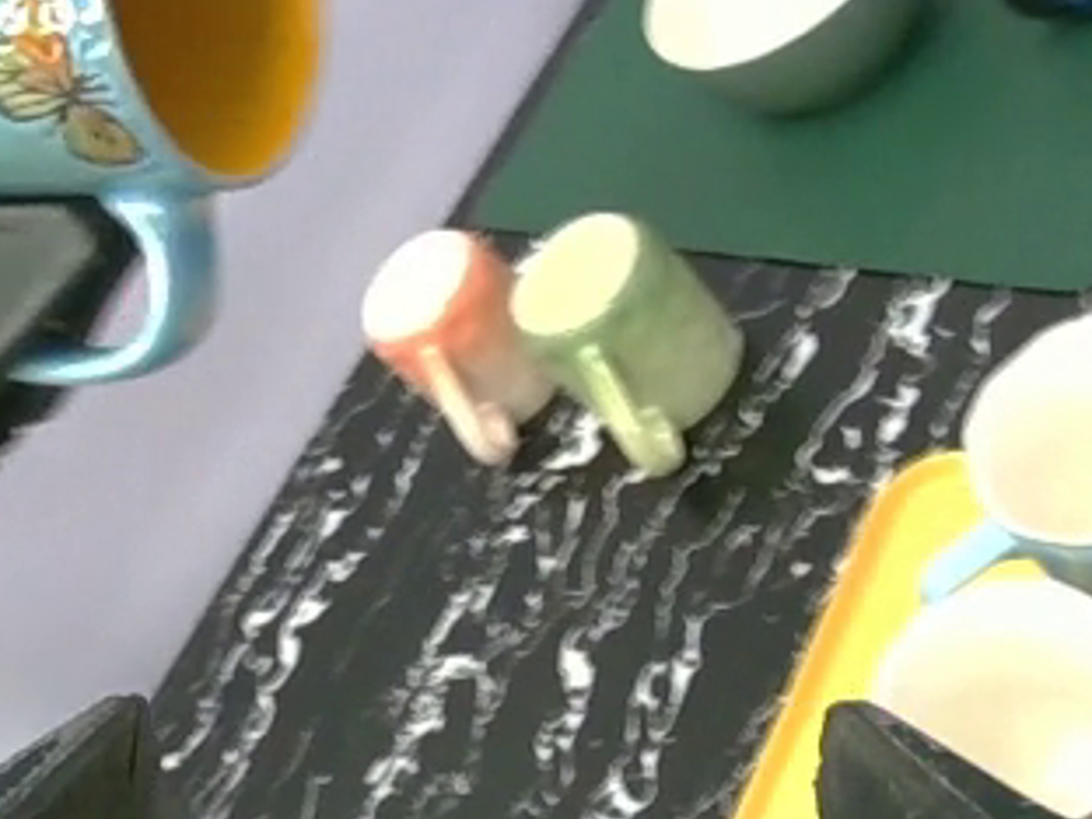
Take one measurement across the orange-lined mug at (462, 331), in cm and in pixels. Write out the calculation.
Actual size ≈ 11.9 cm
Opposite edges: (390, 256), (538, 410)
Size in pixels = sqrt((538 - 390)^2 + (410 - 256)^2) = 214 px
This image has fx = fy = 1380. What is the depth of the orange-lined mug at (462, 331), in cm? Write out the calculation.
Distance = focal length * actual size / size in pixels = 1380 * 11.9 / 214 = 76.7 cm
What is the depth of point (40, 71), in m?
0.258
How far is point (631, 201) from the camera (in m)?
0.811
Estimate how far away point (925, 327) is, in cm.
62.8
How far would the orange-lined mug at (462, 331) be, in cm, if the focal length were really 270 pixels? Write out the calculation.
Distance = focal length * actual size / size in pixels = 270 * 11.9 / 214 = 15.0 cm
